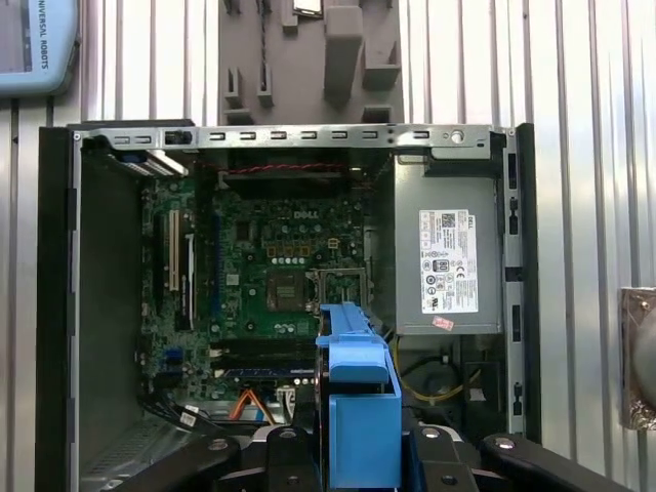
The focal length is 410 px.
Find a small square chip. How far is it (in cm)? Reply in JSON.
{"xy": [285, 284], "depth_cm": 44.2}
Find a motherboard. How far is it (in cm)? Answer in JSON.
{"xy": [240, 271], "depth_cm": 44.4}
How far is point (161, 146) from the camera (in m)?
0.291
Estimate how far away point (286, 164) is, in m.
0.305
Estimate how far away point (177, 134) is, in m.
0.291
